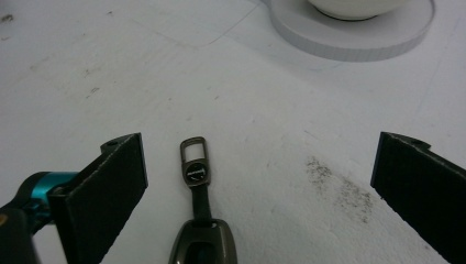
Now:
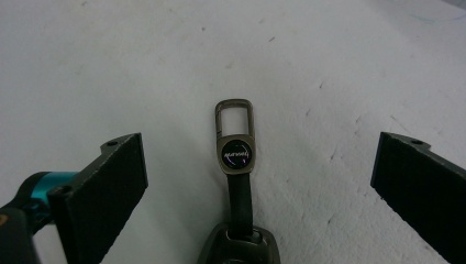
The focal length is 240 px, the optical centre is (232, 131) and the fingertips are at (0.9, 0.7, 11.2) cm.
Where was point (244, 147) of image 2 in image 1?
[201, 167]
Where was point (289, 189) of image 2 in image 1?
[239, 193]
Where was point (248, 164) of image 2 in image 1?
[205, 177]
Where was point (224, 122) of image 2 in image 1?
[187, 155]
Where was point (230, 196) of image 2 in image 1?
[193, 203]
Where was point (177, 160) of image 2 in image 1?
[154, 186]
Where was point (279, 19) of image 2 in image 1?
[220, 85]
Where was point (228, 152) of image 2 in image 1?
[190, 171]
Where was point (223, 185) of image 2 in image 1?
[189, 197]
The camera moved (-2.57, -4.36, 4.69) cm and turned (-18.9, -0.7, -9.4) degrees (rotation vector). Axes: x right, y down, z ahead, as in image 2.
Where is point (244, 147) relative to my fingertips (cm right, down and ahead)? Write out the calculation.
Match in image 1: (201, 167)
Lens distortion: small
Corrected for the turn = (201, 167) rotated by (18.9, 0.7, 9.4) degrees = (205, 82)
Parallax in y = 82 - 147 = -65 px
Pixels from centre = 82 - 131 = -49 px
Depth = (focal length * move down - pixels from centre * move ahead) / parallax = (240 * (-4.36) - (-49) * 4.69) / (-65) = (-1046.4 - (-229.81)) / (-65) = -816.59 / (-65) = 12.6 cm
Right of the camera = (x - centre x) * depth / focal length = (244 - 232) * 12.6 / 240 = 0.6 cm
Down from the camera = (y - centre y) * depth / focal length = (147 - 131) * 12.6 / 240 = 0.8 cm
Offset = (right, down, depth) - fingertips = (0.6, 0.8, 12.6) - (0.9, 0.7, 11.2) = (-0.3, 0.1, 1.4) cm
Between the fingers? maybe
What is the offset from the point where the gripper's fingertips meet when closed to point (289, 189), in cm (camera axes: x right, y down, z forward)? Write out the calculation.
Match in image 1: (239, 193)
Lens distortion: small
Corrected for the turn = (239, 193) rotated by (18.9, 0.7, 9.4) degrees = (238, 113)
Parallax in y = 113 - 189 = -76 px
Pixels from centre = 113 - 131 = -18 px
Depth = (focal length * move down - pixels from centre * move ahead) / parallax = (240 * (-4.36) - (-18) * 4.69) / (-76) = (-1046.4 - (-84.42)) / (-76) = -961.98 / (-76) = 12.7 cm
Right of the camera = (x - centre x) * depth / focal length = (289 - 232) * 12.7 / 240 = 3.0 cm
Down from the camera = (y - centre y) * depth / focal length = (189 - 131) * 12.7 / 240 = 3.1 cm
Offset = (right, down, depth) - fingertips = (3.0, 3.1, 12.7) - (0.9, 0.7, 11.2) = (2.1, 2.4, 1.5) cm
Between the fingers? no
